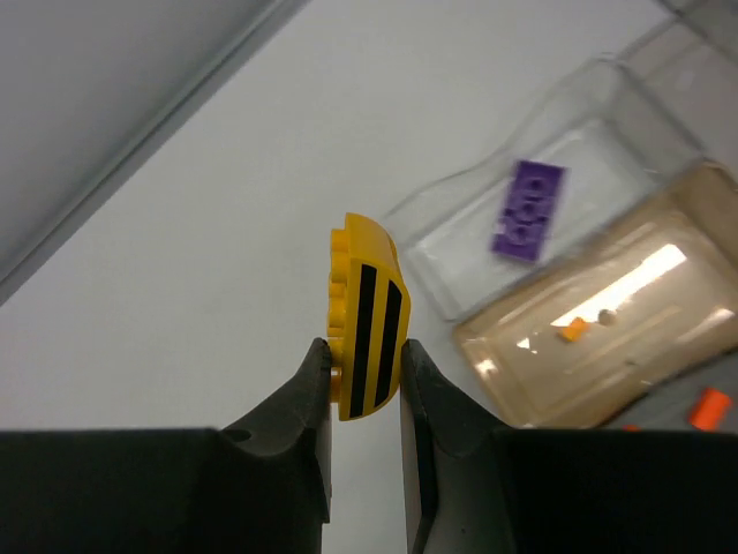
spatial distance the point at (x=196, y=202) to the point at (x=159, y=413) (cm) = 19
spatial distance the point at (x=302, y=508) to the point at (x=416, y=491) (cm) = 3
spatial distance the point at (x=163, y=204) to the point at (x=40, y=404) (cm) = 24
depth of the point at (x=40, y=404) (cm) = 45
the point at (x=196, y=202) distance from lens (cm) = 42
